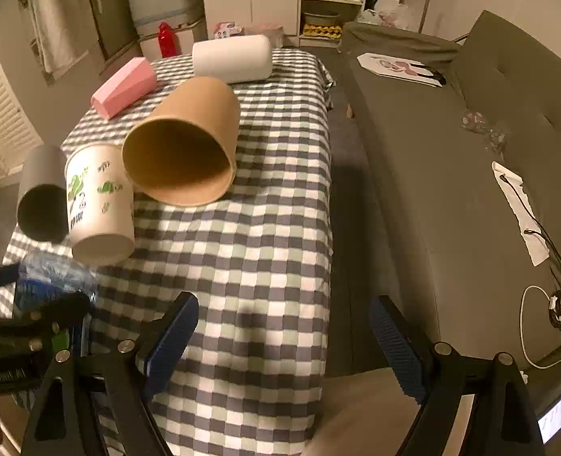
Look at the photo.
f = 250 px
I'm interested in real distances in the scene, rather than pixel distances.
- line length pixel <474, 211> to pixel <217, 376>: 59 cm
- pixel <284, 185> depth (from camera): 20 cm
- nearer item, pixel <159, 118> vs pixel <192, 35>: pixel <159, 118>
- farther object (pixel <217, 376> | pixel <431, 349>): pixel <217, 376>
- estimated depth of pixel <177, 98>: 15 cm
